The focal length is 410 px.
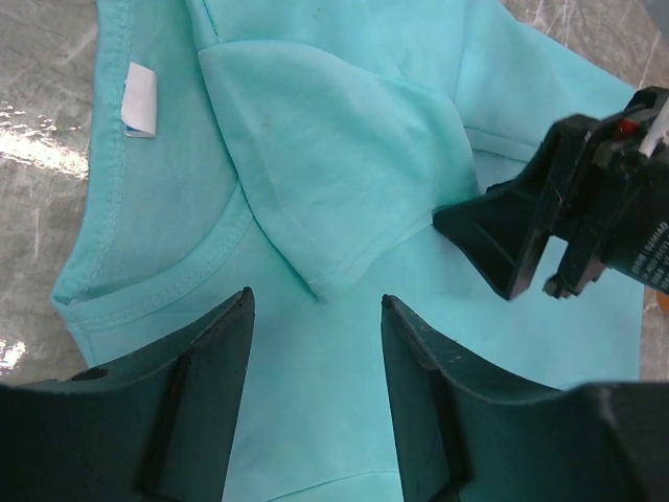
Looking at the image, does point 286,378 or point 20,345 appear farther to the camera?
point 286,378

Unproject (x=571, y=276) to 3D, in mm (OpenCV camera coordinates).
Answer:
(123, 12, 209)

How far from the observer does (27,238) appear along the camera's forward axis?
16.2 centimetres

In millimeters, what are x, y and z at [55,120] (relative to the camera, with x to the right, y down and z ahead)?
(-113, -54, 164)

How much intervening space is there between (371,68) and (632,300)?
454 millimetres

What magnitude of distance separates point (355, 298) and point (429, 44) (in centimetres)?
17.4

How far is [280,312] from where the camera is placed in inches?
8.83

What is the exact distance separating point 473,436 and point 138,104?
18.2cm

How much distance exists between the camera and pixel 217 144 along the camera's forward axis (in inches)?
7.93

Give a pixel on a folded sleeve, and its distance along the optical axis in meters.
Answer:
(324, 157), 0.232 meters

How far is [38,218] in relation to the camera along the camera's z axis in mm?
163

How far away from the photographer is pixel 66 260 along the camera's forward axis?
16.9 cm

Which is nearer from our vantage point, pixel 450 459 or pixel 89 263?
pixel 450 459

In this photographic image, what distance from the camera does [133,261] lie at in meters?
0.18

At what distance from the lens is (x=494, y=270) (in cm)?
24.3

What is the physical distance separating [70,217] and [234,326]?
0.328 feet

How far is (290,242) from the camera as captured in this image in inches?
8.85

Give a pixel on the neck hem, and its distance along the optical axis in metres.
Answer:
[157, 288], 0.188 metres

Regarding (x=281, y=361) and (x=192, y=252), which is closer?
(x=192, y=252)
